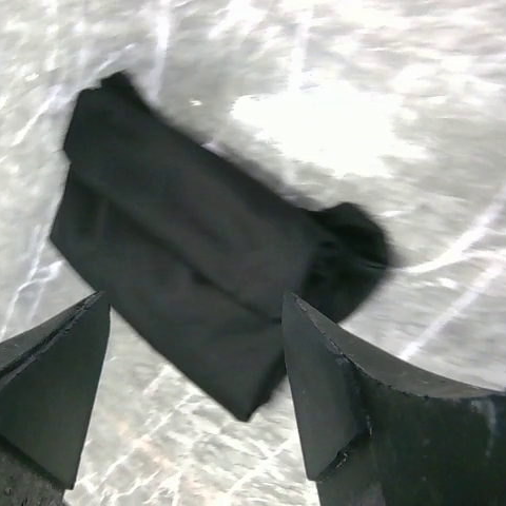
**Question:** how much further does the gripper need to advance to be level with the black cloth at (194, 250)
Give it in centimetres. Digits only.
**Answer:** 8.7

